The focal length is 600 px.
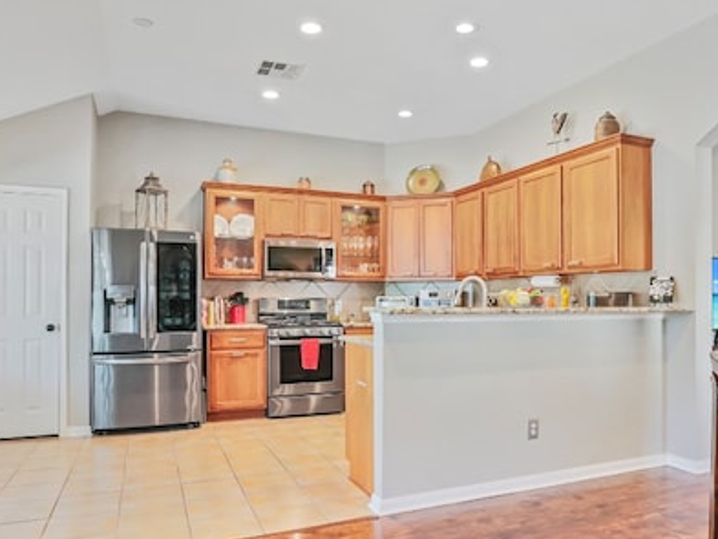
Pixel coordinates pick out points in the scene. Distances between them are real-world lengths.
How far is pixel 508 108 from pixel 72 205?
13.4ft

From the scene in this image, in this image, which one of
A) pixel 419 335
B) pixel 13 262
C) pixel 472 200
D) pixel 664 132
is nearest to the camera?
pixel 419 335

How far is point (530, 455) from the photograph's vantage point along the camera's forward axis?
3566mm

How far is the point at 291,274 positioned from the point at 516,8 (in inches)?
139

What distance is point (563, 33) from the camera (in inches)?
163

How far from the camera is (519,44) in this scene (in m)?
4.35

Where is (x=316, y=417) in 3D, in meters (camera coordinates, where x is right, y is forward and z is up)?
(-0.41, 5.96, -1.48)

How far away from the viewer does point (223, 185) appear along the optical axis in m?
6.21

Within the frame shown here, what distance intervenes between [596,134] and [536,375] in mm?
2070

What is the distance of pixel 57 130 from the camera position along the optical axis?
5252 millimetres

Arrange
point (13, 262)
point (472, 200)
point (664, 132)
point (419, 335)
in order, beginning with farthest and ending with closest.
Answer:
point (472, 200), point (13, 262), point (664, 132), point (419, 335)

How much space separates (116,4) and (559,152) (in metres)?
3.61

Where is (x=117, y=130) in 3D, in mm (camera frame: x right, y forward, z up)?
(-2387, 6191, 1377)

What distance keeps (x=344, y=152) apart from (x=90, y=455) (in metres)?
4.19

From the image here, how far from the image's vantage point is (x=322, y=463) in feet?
13.8

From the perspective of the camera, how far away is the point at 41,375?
5.14 meters

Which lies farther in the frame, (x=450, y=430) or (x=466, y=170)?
(x=466, y=170)

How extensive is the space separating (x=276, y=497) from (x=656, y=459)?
102 inches

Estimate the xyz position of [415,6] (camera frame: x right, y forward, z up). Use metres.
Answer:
(0.37, 3.82, 1.66)

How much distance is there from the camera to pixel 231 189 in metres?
6.21

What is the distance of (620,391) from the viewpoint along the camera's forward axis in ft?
12.7

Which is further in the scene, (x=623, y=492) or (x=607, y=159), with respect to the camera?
(x=607, y=159)

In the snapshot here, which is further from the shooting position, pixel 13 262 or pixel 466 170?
pixel 466 170
